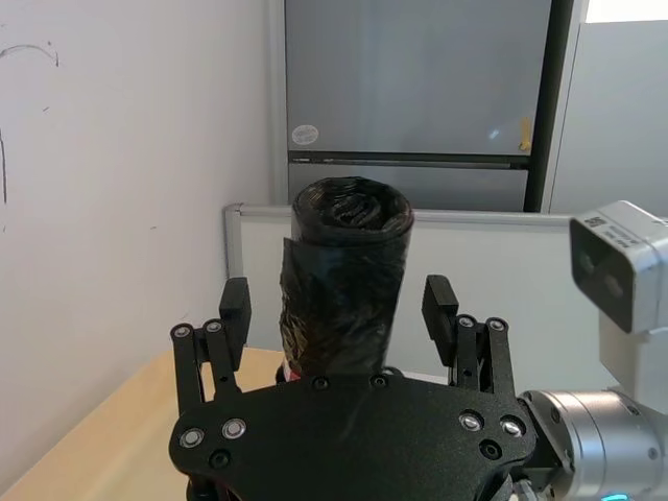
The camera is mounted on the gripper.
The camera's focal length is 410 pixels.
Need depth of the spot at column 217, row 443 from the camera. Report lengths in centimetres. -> 9.9 cm.
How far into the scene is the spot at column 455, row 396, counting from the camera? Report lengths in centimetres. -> 10.9 cm.
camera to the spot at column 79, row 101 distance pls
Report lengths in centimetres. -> 45.0 cm.
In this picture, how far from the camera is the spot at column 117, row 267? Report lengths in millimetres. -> 527 mm.
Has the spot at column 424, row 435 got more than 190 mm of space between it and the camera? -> No.
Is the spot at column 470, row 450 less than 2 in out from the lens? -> No.
